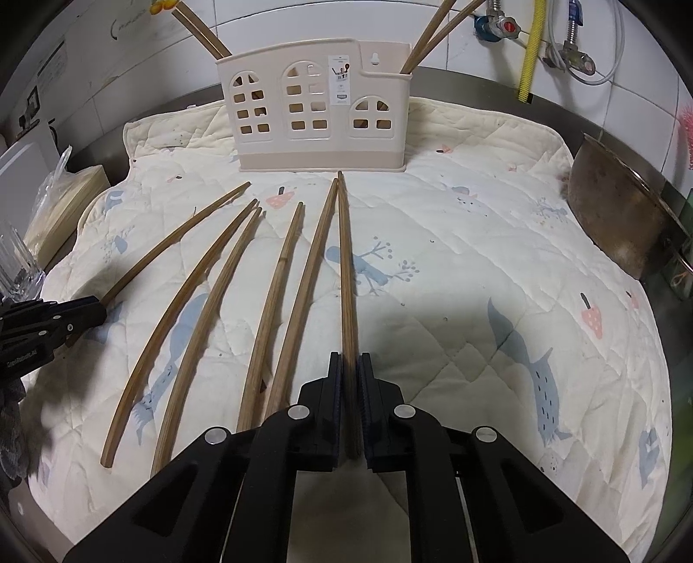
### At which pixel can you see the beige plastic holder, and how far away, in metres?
(320,156), 0.25 m

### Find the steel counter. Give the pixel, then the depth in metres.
(499,93), 0.25 m

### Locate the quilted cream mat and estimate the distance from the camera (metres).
(476,268), 0.16 m

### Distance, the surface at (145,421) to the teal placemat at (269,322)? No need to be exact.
Not in the image.

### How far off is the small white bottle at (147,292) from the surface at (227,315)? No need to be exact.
Not found.

